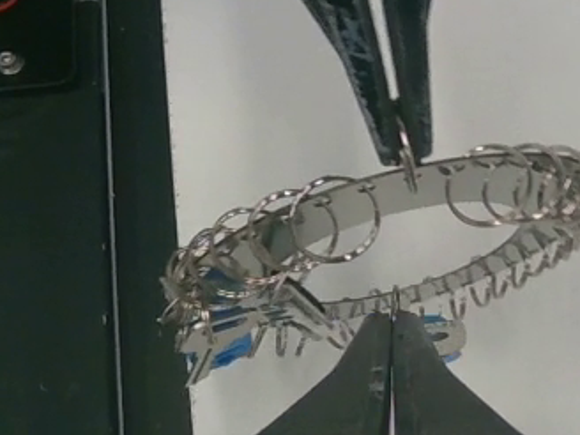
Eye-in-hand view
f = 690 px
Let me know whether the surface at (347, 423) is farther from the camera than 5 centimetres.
Yes.

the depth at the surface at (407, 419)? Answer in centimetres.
Close to 8.9 centimetres.

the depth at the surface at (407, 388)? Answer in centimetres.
10.0 centimetres or so.

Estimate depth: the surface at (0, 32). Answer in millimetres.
About 435 millimetres.

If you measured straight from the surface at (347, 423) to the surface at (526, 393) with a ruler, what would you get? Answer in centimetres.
Best guess: 28.0 centimetres.

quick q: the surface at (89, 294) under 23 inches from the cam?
Yes.

